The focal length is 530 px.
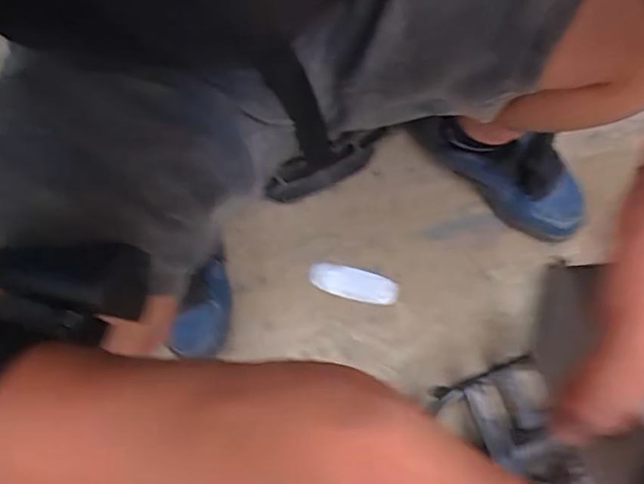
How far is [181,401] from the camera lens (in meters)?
0.160

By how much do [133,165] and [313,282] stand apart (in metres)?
0.410

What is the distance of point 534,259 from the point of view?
2.369ft

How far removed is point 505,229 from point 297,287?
291 mm

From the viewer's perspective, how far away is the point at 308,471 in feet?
0.418

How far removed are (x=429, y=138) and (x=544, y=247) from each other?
0.704 ft

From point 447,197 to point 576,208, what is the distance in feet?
0.531

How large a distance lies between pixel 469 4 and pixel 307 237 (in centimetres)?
43.1

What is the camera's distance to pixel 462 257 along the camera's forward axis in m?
0.728

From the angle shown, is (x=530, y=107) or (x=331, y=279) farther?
(x=331, y=279)

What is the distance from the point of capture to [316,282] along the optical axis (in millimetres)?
721

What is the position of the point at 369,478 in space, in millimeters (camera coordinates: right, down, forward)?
(11, 55, 124)

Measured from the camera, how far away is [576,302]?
23.9 cm

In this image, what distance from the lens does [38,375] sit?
172 millimetres

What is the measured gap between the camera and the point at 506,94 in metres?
0.397

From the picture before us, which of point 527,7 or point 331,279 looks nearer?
point 527,7

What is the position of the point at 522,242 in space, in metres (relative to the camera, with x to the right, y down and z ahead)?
(0.270, 0.001, 0.719)

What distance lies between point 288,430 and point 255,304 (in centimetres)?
57.2

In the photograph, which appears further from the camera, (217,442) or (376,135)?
(376,135)

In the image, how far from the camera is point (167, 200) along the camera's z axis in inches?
13.61

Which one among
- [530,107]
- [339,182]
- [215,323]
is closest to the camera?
[530,107]

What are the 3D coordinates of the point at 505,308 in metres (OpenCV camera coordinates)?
(0.245, 0.088, 0.714)

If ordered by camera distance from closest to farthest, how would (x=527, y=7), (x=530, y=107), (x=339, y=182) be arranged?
(x=527, y=7) < (x=530, y=107) < (x=339, y=182)
